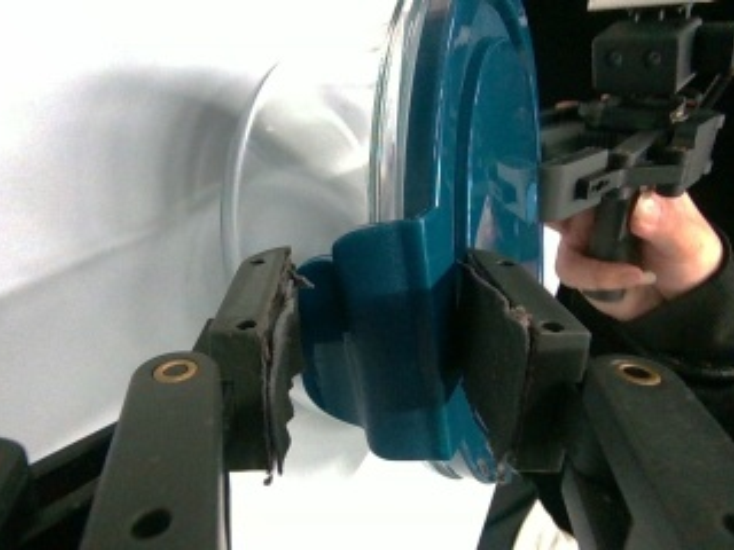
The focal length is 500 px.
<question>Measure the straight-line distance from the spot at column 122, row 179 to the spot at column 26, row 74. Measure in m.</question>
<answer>around 0.038 meters</answer>
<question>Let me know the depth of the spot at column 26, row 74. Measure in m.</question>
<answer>around 0.134 meters</answer>
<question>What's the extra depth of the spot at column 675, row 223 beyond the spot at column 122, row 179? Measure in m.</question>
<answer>around 0.111 meters</answer>
